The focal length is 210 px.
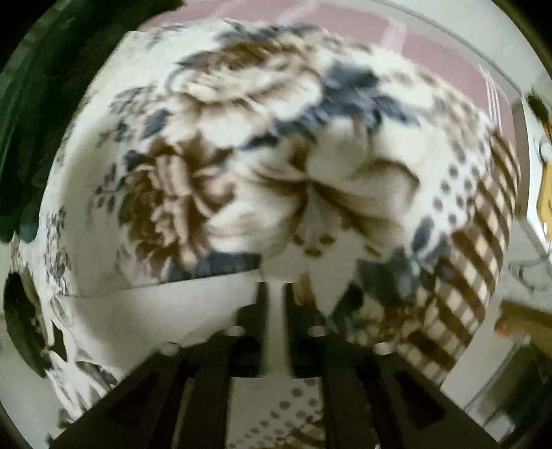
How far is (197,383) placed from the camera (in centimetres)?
4.9

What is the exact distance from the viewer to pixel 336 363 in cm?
5.8

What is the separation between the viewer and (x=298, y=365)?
0.229 feet

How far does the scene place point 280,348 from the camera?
0.15 m

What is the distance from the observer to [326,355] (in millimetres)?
63

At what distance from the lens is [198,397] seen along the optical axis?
0.04m

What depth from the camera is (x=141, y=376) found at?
46 mm
